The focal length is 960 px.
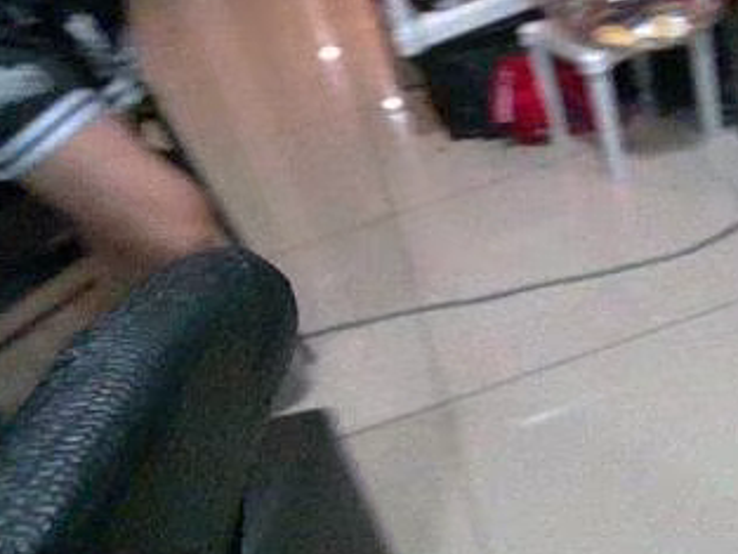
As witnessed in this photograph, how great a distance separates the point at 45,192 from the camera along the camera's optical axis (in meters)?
0.956

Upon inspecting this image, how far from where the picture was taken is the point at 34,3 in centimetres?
96.4

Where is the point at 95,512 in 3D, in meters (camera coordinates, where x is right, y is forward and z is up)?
(-0.018, 0.067, -0.015)

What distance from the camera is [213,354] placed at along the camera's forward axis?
0.266 ft

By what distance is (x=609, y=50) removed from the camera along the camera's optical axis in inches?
58.75

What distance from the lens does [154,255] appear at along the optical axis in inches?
37.87

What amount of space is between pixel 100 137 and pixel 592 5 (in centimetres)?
84.9

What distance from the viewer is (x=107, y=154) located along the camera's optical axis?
3.111 feet

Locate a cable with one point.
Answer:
(701, 246)

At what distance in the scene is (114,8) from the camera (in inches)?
41.34

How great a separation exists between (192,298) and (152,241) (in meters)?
0.898

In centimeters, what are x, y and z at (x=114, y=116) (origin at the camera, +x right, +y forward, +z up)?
(-24.2, 97.7, 15.7)

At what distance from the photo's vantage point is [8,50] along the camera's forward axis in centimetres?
94.3
